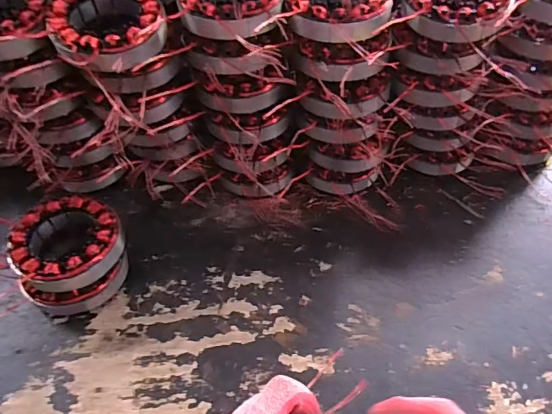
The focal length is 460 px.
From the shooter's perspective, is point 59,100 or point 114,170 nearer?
point 59,100

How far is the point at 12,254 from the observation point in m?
0.39

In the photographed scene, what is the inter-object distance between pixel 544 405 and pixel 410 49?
31.1 centimetres

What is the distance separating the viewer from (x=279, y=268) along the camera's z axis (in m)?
0.44

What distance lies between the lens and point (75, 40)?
362mm

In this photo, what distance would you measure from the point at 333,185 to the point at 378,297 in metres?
0.12

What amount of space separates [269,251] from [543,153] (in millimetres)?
316

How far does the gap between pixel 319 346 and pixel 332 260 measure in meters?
0.09

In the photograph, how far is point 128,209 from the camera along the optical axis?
0.50m

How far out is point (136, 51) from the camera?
374 mm

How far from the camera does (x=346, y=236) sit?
45.6 centimetres

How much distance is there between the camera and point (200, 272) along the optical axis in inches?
17.41

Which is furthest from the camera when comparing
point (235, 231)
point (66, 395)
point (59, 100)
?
point (235, 231)

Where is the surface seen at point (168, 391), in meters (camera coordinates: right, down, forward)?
(-0.085, 0.149, 0.371)

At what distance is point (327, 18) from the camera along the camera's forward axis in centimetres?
36.5

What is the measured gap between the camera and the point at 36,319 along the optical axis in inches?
16.71

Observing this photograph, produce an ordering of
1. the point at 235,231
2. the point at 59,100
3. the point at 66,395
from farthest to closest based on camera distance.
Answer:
the point at 235,231 > the point at 59,100 > the point at 66,395

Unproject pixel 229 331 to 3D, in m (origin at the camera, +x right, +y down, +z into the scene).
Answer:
(-0.039, 0.110, 0.403)

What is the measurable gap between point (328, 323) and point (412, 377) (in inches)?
3.29

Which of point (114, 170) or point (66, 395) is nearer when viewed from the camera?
point (66, 395)

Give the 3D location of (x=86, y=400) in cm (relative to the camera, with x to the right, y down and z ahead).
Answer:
(-15.0, 15.6, 37.4)

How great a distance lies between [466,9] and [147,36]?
0.815 feet

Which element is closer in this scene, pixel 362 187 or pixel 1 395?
pixel 1 395
